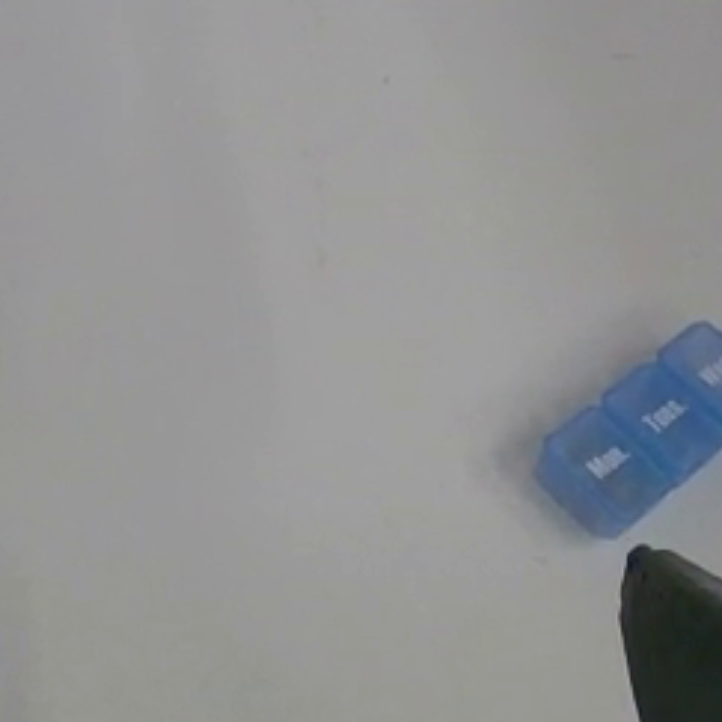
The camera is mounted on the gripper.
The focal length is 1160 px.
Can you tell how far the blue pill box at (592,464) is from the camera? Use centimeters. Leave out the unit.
37.6
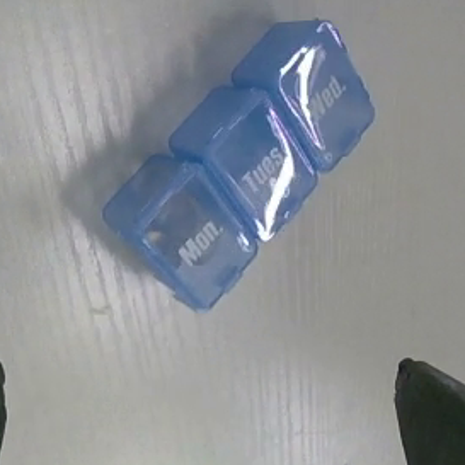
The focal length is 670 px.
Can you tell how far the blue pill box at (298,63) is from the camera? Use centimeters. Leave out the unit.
18.4
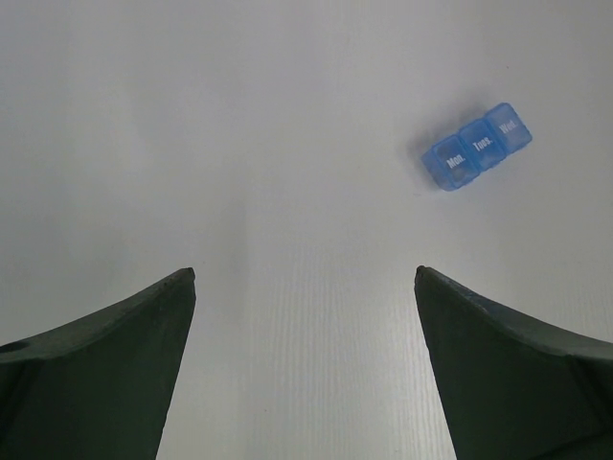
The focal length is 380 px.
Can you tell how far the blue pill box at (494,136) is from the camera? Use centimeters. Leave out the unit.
29.4
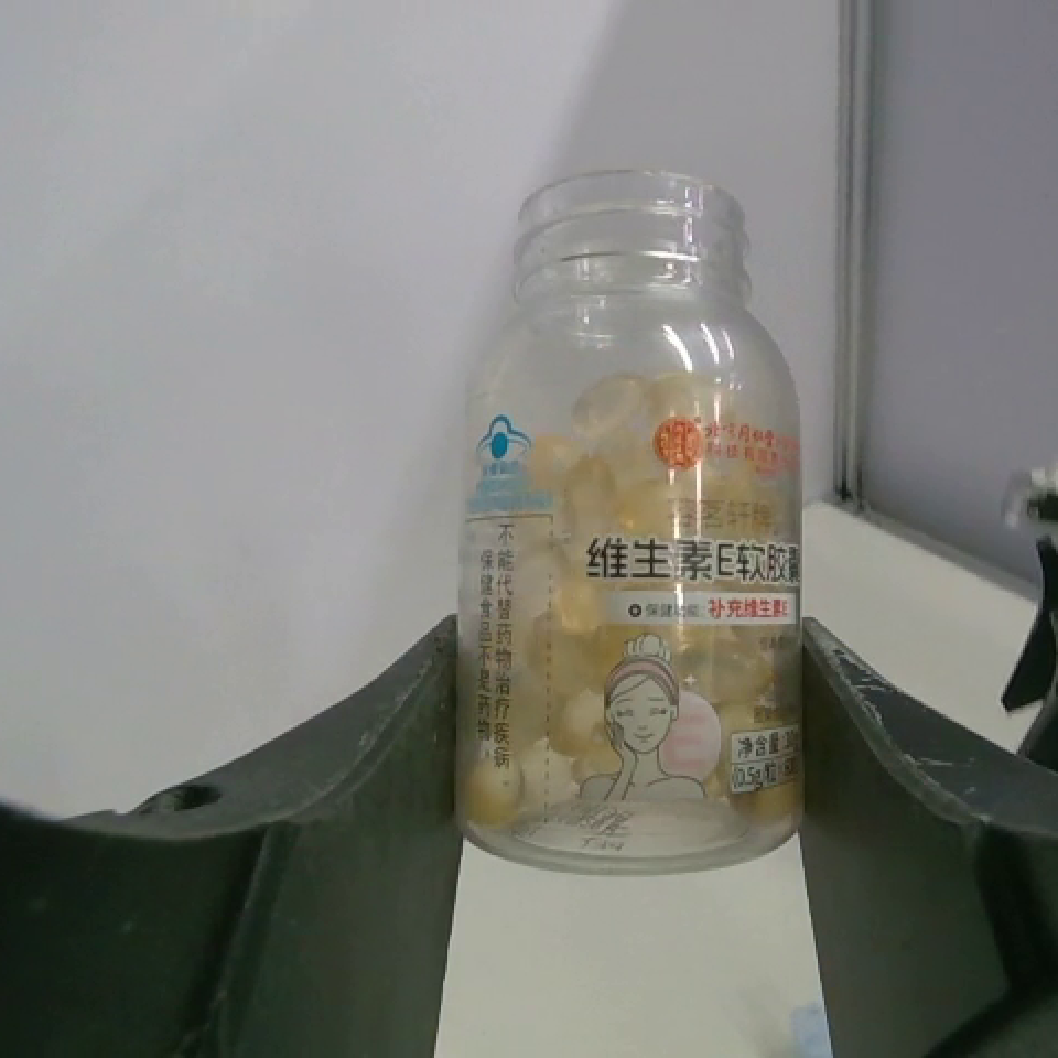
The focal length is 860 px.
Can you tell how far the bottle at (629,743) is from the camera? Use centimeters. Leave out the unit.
10.4
